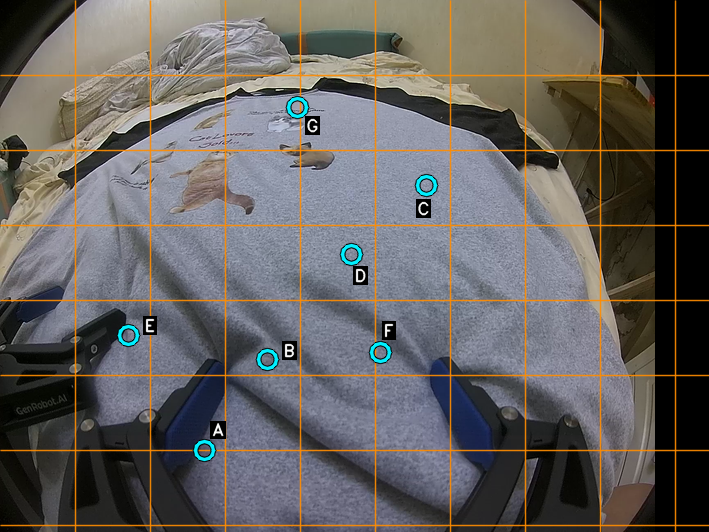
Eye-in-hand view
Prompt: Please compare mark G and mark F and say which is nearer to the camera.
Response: mark F

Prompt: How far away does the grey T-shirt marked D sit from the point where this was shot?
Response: 13.1 cm

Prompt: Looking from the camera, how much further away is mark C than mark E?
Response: 7.3 cm

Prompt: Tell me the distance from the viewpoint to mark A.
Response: 7.2 cm

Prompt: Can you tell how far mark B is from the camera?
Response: 9.6 cm

